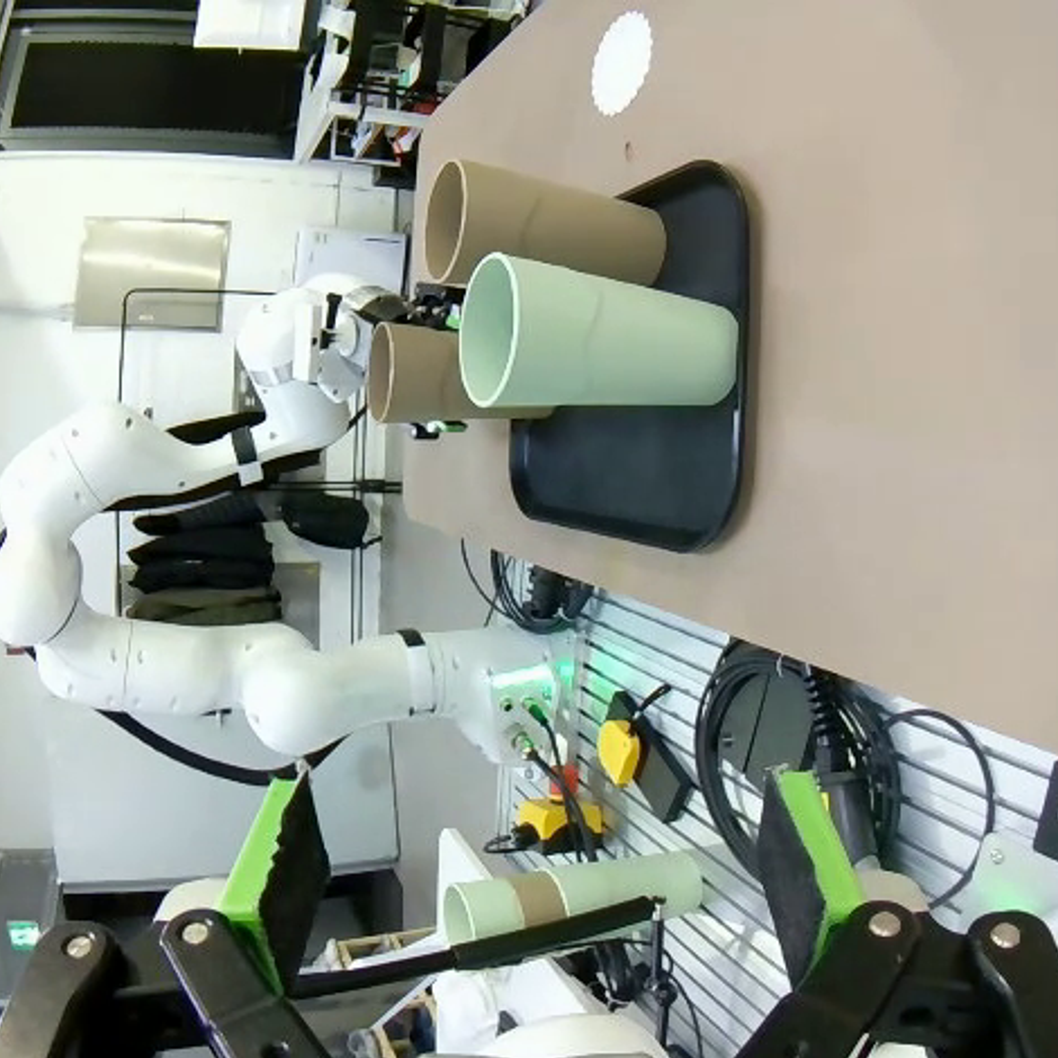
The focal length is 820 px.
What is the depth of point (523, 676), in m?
1.002
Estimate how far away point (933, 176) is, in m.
0.338
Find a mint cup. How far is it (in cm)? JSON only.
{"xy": [552, 336], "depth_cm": 41.9}
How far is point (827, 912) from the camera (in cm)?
9.7
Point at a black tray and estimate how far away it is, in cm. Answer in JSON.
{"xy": [647, 473], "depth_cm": 58.9}
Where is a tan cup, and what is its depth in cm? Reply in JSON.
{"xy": [482, 208], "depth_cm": 48.1}
